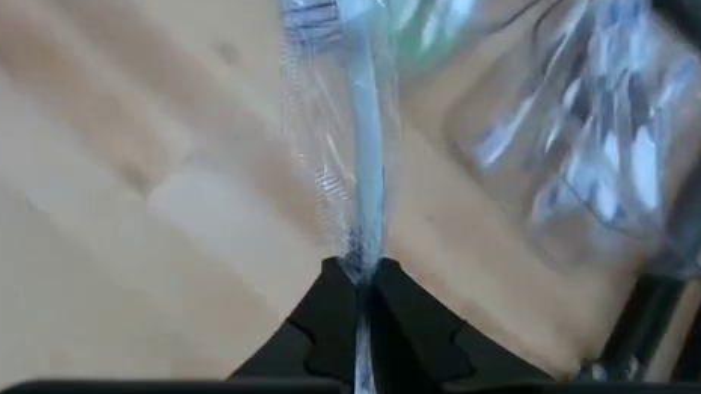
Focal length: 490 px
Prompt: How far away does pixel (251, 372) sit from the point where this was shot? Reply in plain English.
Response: The range from the camera to pixel (251, 372) is 6.1 centimetres.

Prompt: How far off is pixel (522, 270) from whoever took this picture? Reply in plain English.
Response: The camera is separated from pixel (522, 270) by 33.9 centimetres.

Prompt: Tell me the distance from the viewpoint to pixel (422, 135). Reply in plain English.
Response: The z-distance from the camera to pixel (422, 135) is 33.5 centimetres.

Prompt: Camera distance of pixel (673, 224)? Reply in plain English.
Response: The depth of pixel (673, 224) is 38.2 centimetres.

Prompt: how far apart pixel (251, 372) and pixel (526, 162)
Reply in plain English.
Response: Pixel (251, 372) and pixel (526, 162) are 31.6 centimetres apart.

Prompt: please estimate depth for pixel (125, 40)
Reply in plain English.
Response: Seen from the camera, pixel (125, 40) lies at a depth of 28.0 centimetres.

